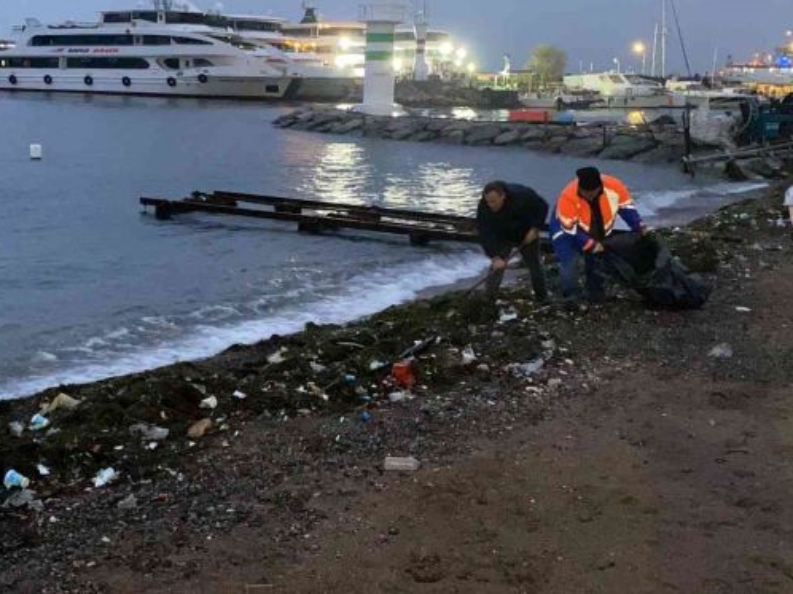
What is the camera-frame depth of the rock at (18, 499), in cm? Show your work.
Edges: (2, 504), (35, 497)
Actual size parallel to the image plane ~ 17.7 cm
Size in pixels = sqrt((35 - 2)**2 + (504 - 497)**2) = 34 px
Focal length ~ 920 px
Depth = focal length * actual size / size in pixels = 920 * 17.7 / 34 = 478.9 cm
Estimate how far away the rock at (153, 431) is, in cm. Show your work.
Edges: (132, 429), (168, 434)
Actual size parallel to the image plane ~ 23.3 cm
Size in pixels = sqrt((168 - 132)**2 + (434 - 429)**2) = 36 px
Depth = focal length * actual size / size in pixels = 920 * 23.3 / 36 = 595.4 cm
